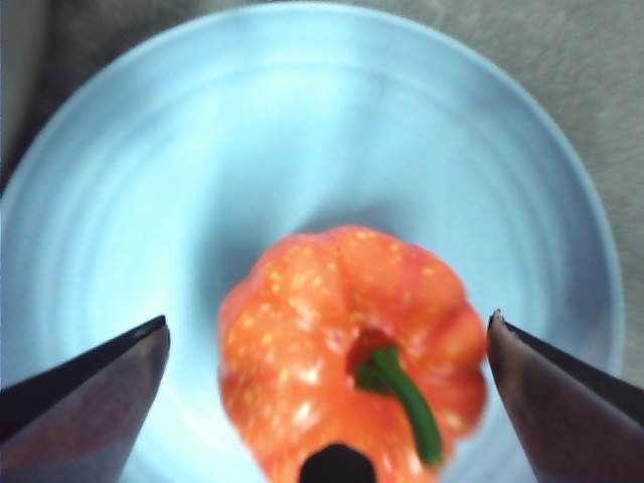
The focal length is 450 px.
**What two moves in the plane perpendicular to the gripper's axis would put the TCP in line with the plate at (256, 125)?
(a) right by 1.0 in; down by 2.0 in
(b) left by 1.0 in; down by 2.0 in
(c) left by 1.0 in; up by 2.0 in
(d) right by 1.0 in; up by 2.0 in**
(c)

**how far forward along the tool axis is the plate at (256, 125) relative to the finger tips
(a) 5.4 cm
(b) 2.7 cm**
(a)

